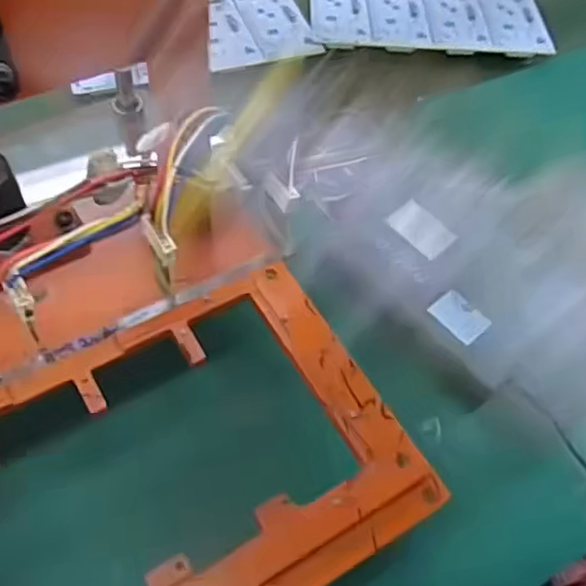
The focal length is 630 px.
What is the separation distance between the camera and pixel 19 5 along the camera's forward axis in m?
0.214

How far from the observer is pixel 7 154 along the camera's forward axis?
0.762ft

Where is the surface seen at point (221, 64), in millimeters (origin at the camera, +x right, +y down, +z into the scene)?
(-63, -201, 564)

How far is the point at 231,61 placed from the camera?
569 mm

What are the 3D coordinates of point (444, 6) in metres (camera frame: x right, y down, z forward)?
(0.148, -0.279, 0.630)

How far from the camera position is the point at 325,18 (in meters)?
0.611

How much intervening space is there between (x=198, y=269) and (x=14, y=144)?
0.871 ft

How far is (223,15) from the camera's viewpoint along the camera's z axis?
606mm

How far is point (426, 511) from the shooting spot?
0.323 metres

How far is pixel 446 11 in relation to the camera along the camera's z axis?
621 mm

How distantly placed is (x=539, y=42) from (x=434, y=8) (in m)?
0.105

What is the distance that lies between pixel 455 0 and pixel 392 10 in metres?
0.068

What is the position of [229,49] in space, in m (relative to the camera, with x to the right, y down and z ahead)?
(-0.058, -0.219, 0.576)

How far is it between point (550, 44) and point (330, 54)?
8.21 inches

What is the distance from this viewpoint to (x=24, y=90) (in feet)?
0.748

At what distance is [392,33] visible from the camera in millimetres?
599
